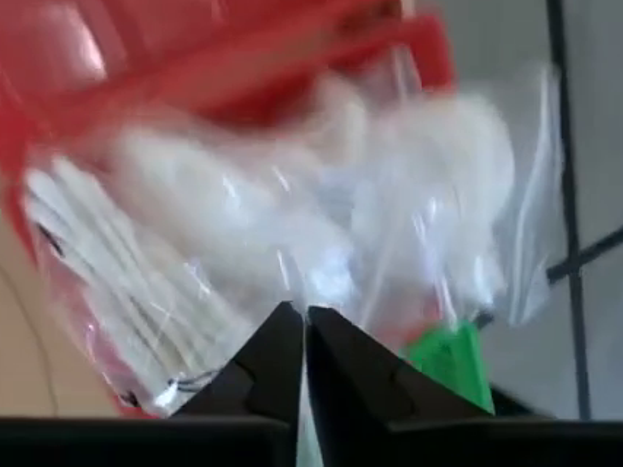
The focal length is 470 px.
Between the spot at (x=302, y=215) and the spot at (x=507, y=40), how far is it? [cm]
157.1 centimeters.

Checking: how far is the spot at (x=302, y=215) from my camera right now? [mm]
138 millimeters.

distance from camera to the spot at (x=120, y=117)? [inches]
4.8 inches.

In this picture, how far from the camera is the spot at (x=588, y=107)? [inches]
68.7 inches.

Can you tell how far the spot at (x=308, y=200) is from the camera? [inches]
5.5 inches.

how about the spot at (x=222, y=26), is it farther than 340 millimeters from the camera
Nope.

